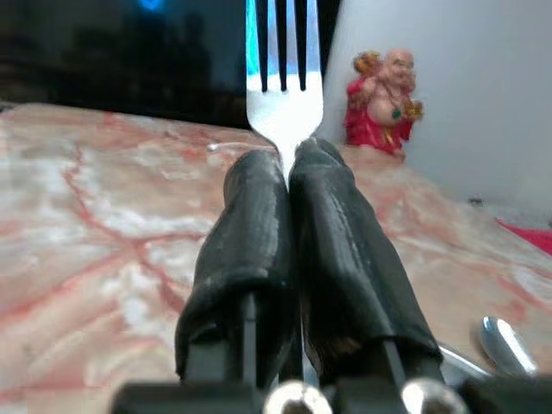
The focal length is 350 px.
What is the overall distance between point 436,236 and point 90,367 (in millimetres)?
461

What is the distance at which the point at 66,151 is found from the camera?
0.538 m

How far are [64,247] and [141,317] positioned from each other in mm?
120

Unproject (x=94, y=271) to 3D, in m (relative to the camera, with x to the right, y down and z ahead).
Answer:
(-0.152, 0.059, 0.297)

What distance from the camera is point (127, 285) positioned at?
0.289m

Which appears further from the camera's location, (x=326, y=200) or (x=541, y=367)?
(x=541, y=367)

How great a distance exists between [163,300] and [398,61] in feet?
4.486

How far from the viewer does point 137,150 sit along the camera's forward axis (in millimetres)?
606

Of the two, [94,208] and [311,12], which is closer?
[311,12]

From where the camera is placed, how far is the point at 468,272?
429 millimetres

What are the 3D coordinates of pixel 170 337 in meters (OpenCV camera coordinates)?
(-0.073, 0.096, 0.247)

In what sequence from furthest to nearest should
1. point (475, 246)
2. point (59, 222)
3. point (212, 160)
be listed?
point (212, 160) > point (475, 246) > point (59, 222)

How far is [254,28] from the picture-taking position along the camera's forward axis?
4.33 inches

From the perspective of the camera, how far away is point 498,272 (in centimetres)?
44.5

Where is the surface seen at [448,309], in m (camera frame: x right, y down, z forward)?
(0.175, 0.107, 0.346)

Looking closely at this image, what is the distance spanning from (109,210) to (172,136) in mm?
362

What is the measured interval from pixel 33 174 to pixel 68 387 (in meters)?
0.338

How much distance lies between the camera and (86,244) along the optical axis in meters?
0.330

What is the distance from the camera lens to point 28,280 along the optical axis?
0.894ft

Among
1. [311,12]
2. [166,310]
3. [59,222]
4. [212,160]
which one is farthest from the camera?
[212,160]

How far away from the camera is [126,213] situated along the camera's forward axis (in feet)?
1.305

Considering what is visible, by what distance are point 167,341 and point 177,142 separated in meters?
0.514

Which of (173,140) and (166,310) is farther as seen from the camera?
(173,140)
